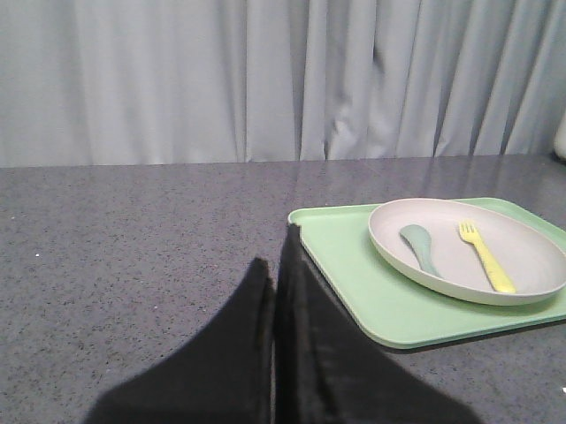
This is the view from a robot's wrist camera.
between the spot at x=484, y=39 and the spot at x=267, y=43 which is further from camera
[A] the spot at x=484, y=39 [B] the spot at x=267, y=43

[A]

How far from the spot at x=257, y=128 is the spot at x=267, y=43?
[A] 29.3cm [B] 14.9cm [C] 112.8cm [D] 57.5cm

[B]

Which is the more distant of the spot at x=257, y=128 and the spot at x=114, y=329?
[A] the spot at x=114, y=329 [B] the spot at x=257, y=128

[B]

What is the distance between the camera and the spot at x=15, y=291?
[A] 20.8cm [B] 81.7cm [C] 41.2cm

[C]

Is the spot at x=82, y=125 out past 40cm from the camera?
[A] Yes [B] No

[A]

